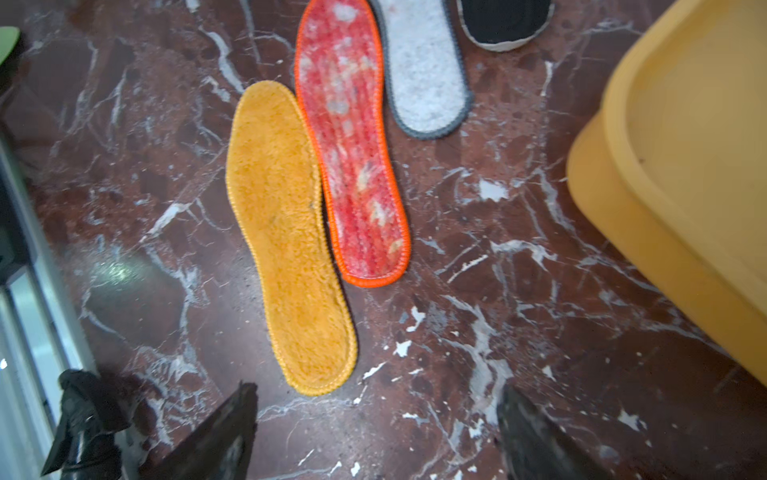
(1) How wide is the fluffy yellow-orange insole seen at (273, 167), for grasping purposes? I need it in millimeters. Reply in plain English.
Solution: To fit around the fluffy yellow-orange insole seen at (273, 167), the fingers should spread 61 millimeters.
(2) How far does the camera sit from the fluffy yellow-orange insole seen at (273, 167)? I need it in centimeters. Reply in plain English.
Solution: The fluffy yellow-orange insole seen at (273, 167) has a depth from the camera of 22.1 centimeters.
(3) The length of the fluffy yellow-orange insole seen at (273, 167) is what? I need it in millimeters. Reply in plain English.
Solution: Judging from the image, the fluffy yellow-orange insole seen at (273, 167) is about 240 millimeters long.
